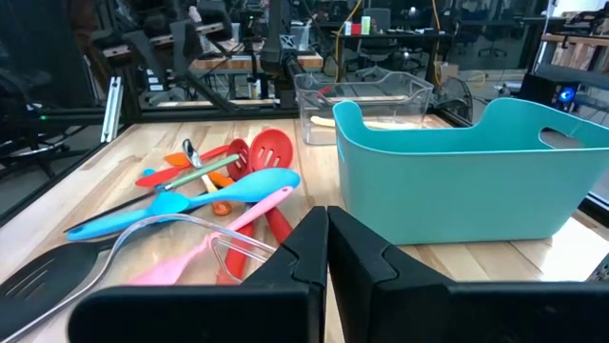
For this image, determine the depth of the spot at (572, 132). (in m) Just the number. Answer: 0.344
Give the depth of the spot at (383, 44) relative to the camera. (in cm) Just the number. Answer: 357.0
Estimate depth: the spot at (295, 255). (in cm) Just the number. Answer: 7.0
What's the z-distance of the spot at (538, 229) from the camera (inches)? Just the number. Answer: 12.9
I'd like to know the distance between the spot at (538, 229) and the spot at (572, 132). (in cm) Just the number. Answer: 11.7
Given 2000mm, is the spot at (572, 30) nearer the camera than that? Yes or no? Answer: No.
